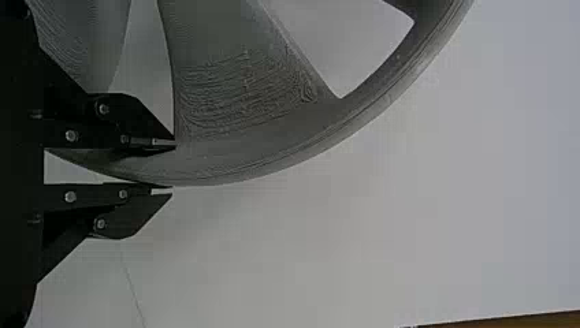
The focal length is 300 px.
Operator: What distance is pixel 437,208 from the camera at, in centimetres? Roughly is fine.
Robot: 21 centimetres
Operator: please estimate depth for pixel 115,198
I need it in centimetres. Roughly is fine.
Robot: 11 centimetres
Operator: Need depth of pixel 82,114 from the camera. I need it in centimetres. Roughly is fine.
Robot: 10 centimetres
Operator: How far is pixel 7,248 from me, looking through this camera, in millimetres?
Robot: 72 millimetres
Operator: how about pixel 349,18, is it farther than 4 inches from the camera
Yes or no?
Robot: Yes
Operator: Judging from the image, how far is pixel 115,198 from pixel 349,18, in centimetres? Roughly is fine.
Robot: 18 centimetres
